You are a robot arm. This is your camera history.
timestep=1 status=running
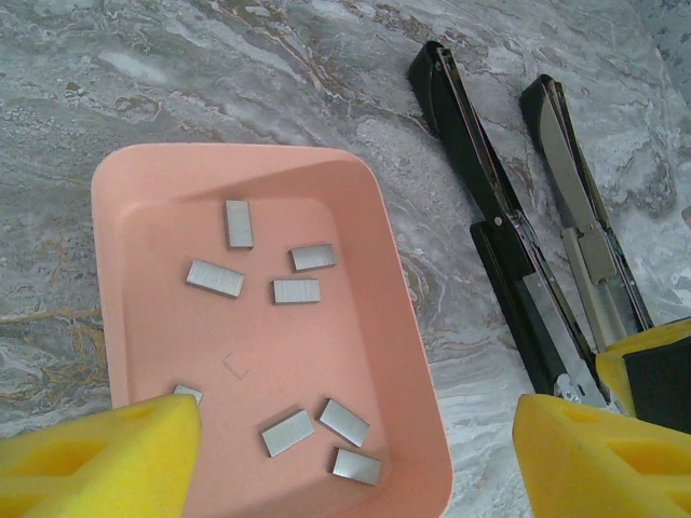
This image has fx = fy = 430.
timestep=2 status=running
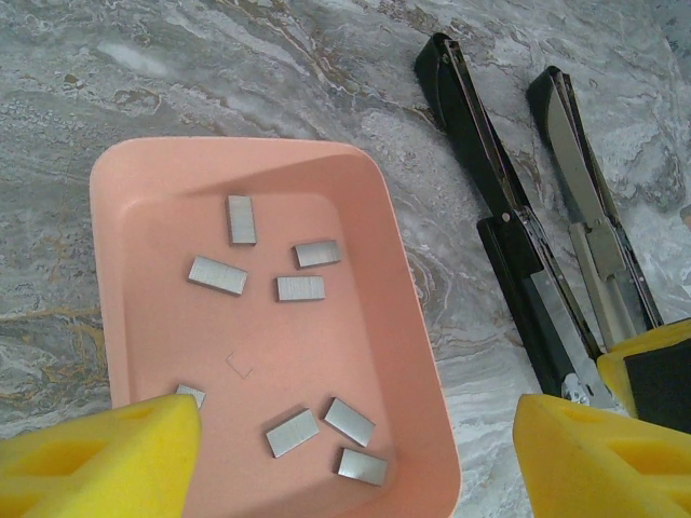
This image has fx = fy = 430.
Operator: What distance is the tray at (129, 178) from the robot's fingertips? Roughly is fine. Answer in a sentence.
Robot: The tray at (129, 178) lies roughly 149 millimetres from the fingertips.
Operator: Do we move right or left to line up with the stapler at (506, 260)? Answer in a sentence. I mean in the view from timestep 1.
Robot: Measured against the claw, the stapler at (506, 260) lies right.
